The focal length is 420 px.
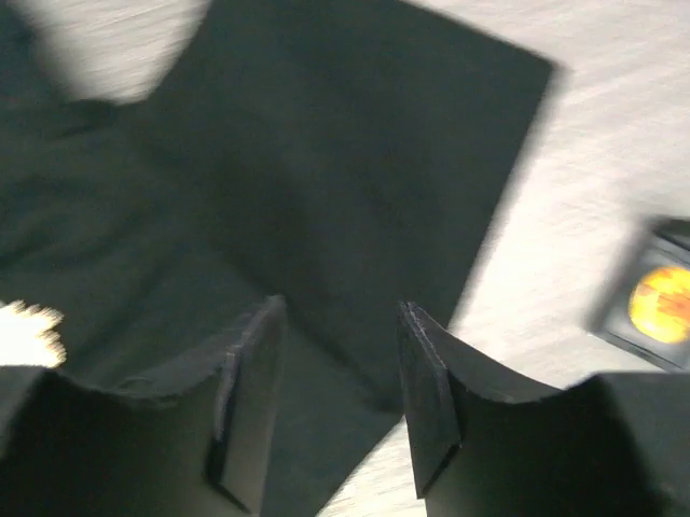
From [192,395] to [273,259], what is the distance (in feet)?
0.589

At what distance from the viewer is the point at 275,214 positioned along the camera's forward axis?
0.238 m

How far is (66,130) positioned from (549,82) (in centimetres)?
26.0

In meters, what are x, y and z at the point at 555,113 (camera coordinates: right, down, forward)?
(0.118, -0.082, 0.236)

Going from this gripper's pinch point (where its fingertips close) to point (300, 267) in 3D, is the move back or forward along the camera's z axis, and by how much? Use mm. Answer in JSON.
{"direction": "forward", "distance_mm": 93}

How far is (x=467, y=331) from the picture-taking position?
0.849ft

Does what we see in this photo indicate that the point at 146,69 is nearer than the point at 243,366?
No

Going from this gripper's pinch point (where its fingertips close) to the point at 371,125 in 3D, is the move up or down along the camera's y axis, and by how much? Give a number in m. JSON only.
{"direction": "up", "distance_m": 0.091}

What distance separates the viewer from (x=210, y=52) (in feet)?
0.733

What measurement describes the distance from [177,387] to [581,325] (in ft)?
0.840

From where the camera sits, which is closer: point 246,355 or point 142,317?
point 246,355

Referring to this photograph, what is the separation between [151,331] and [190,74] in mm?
145

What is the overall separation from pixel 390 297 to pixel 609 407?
0.690 feet

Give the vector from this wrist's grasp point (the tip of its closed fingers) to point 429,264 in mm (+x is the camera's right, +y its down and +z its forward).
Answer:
(51, -14, 94)

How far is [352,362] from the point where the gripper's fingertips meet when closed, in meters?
0.107

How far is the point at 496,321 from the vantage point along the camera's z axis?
256 mm

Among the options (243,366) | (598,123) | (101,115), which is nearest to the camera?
(243,366)

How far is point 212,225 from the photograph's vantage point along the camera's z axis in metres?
0.236

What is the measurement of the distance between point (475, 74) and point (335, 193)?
0.099 meters

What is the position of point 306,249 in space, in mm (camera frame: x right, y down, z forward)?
(-23, -5, 241)

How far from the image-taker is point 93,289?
24.2cm

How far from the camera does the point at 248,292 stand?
0.795 ft

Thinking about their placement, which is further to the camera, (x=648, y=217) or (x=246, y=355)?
(x=648, y=217)

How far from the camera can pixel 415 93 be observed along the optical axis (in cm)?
22.8

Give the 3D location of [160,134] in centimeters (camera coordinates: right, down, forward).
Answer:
(-10.0, -6.6, 22.4)

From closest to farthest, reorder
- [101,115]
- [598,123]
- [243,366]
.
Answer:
[243,366], [101,115], [598,123]

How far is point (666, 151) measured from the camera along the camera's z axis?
0.794 feet
